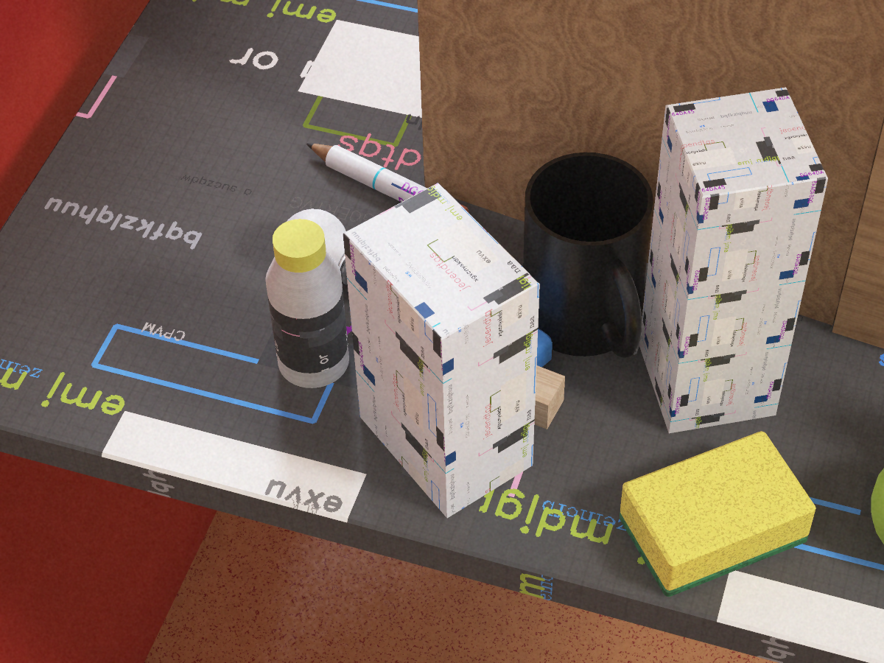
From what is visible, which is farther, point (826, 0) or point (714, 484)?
point (714, 484)

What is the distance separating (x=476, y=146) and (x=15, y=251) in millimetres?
313

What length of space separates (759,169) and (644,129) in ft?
0.521

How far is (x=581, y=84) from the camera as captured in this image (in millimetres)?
1040

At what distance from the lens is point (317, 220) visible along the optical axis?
43.31 inches

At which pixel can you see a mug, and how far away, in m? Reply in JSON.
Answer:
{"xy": [588, 269], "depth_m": 1.020}

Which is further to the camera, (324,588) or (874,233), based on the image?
(324,588)

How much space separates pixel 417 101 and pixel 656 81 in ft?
0.861

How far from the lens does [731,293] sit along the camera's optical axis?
0.950 meters

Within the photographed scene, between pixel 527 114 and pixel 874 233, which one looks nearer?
pixel 874 233

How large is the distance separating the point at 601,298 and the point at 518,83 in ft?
0.468

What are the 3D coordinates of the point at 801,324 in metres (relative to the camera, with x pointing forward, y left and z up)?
(1.096, -0.227, 0.004)

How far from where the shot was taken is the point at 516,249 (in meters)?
1.141

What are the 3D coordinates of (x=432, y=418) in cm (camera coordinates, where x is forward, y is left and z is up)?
(94.8, 0.5, -4.8)

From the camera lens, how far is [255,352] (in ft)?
3.578

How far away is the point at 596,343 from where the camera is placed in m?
1.075

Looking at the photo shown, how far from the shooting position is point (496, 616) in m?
1.809

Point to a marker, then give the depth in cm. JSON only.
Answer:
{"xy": [367, 172], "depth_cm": 116.8}

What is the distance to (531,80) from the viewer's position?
1.056 m
